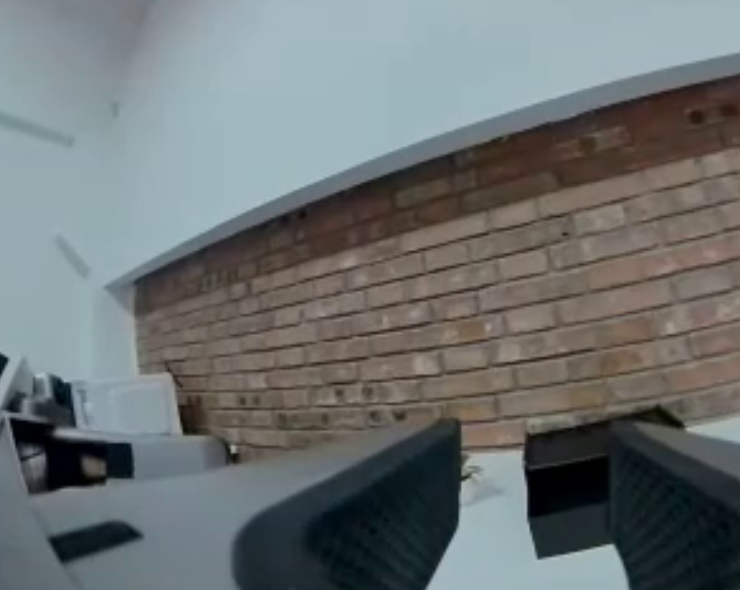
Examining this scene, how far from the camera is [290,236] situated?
121.0 centimetres

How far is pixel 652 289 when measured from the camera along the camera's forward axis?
588 millimetres

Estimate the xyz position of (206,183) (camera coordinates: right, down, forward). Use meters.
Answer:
(-0.542, -0.338, 1.266)

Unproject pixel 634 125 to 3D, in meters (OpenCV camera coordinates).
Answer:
(0.525, -0.355, 0.601)

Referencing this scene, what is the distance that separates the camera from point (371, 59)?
0.87m

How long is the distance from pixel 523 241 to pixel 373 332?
444 millimetres

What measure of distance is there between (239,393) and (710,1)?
166.2cm

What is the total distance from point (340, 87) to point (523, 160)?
505mm

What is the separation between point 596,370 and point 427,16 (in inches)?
35.54

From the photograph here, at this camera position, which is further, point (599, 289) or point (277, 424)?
point (277, 424)

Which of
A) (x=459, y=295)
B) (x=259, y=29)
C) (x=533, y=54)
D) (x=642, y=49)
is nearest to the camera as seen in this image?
(x=642, y=49)

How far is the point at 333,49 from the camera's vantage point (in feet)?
3.15

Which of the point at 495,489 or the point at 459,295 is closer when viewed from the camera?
the point at 495,489

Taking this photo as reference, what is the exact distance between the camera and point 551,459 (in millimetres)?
490

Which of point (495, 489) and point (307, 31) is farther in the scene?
point (307, 31)

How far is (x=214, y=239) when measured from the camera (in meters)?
1.31

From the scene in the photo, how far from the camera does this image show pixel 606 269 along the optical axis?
646mm

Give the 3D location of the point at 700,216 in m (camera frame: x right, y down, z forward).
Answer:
(0.613, -0.139, 0.523)

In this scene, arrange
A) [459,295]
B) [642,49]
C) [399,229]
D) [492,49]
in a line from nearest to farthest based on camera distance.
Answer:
[642,49] → [492,49] → [459,295] → [399,229]

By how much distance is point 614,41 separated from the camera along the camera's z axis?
51.1 centimetres

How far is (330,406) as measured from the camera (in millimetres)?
1088

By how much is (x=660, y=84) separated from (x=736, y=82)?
0.673 ft

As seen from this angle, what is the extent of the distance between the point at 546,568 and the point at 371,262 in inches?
30.92
